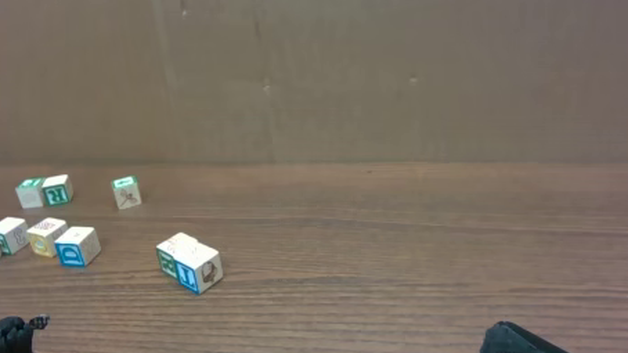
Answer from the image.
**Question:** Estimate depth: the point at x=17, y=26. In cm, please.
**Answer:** 64.4 centimeters

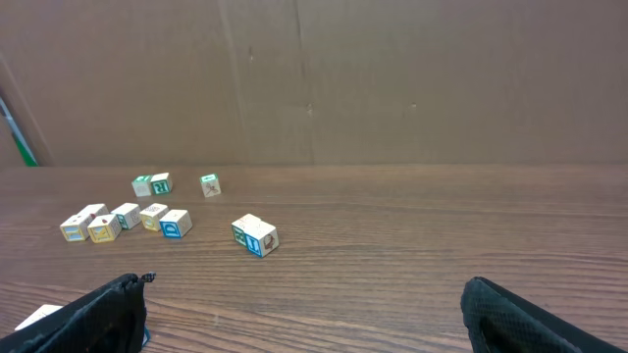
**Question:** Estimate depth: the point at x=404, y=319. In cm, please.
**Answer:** 30.0 centimeters

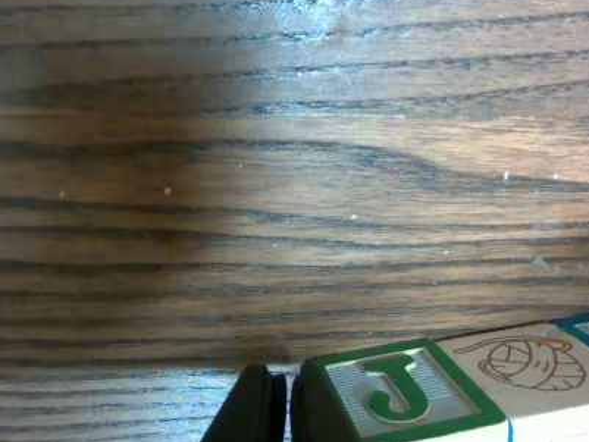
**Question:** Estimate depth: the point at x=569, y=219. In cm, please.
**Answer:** 11.2 centimeters

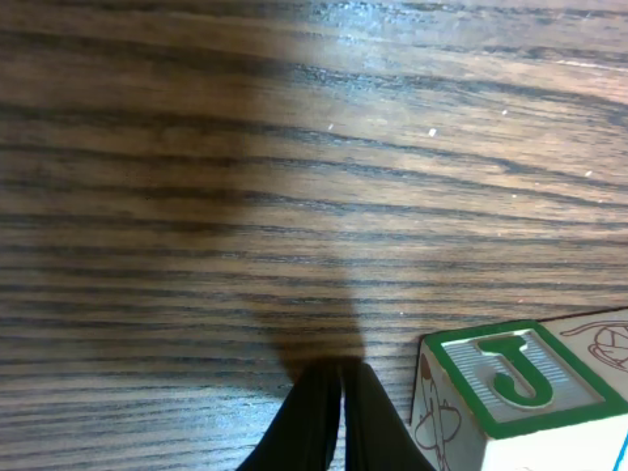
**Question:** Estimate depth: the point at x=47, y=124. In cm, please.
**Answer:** 6.6 centimeters

